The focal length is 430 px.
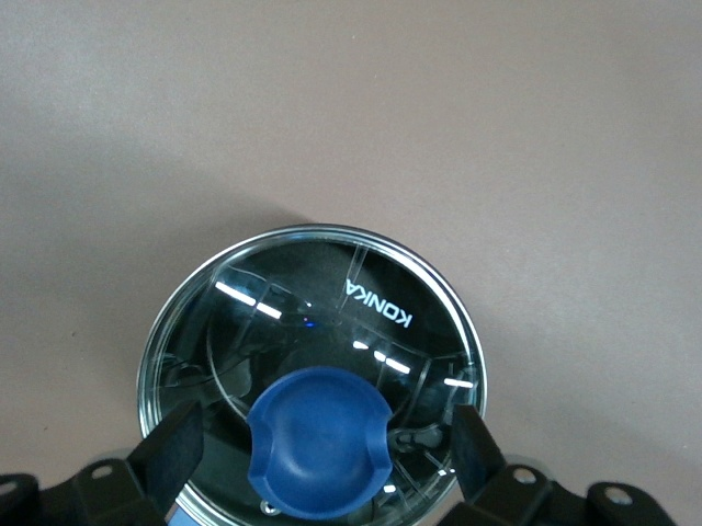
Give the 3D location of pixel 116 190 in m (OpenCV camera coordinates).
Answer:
(-0.152, -0.050, 0.271)

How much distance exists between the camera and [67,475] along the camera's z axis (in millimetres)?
284

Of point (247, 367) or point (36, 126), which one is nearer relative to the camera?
point (247, 367)

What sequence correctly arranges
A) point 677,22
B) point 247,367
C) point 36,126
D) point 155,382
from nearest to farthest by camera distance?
point 155,382 < point 247,367 < point 36,126 < point 677,22

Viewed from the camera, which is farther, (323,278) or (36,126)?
(36,126)

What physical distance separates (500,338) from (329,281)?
147 millimetres

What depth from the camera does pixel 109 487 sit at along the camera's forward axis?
0.10 meters

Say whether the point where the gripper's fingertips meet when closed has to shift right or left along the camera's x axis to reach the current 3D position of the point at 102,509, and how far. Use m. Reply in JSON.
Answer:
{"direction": "left", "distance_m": 0.041}

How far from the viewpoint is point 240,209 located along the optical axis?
0.28 meters

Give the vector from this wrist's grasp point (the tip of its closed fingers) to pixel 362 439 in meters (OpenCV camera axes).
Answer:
(0.013, 0.005, 0.001)

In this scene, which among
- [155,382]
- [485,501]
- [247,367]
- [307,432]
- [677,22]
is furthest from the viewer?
[677,22]

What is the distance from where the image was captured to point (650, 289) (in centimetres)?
31.2

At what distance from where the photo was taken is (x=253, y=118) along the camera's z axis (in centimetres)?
27.4

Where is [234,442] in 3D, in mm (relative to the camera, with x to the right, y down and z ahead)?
(-63, 92, 223)

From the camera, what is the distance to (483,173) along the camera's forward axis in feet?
0.96

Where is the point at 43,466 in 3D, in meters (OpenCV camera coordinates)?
(-0.209, 0.134, 0.283)

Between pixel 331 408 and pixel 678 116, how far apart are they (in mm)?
320

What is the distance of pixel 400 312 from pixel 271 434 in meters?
0.09

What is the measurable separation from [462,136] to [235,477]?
24.9cm

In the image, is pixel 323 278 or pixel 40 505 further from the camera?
pixel 323 278

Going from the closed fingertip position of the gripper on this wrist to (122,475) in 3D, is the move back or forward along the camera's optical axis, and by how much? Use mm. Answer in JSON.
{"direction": "back", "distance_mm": 61}

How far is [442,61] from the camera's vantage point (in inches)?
11.10

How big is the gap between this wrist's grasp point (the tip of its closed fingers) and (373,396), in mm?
22

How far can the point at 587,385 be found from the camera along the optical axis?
31.4 cm

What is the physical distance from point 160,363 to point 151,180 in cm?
13.0

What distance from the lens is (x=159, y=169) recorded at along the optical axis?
272 mm

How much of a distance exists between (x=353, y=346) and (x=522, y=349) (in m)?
0.14
